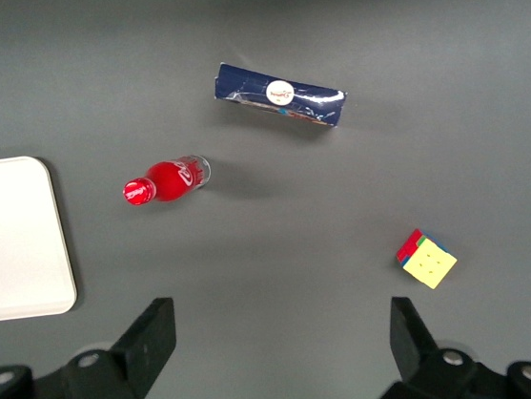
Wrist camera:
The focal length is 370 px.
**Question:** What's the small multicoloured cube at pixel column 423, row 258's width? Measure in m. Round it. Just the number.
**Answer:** 0.07

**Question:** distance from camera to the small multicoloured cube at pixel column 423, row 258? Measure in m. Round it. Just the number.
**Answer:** 0.53

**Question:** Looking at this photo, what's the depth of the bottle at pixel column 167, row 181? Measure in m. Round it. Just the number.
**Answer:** 0.45

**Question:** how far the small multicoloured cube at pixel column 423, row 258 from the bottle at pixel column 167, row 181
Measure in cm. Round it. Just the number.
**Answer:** 36

